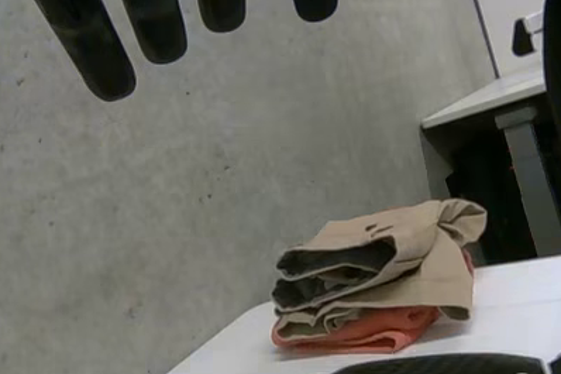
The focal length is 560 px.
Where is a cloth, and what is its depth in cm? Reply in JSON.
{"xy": [361, 253], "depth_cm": 60.1}
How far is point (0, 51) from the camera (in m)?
0.694
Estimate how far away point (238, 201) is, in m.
1.013
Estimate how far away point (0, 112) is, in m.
0.682
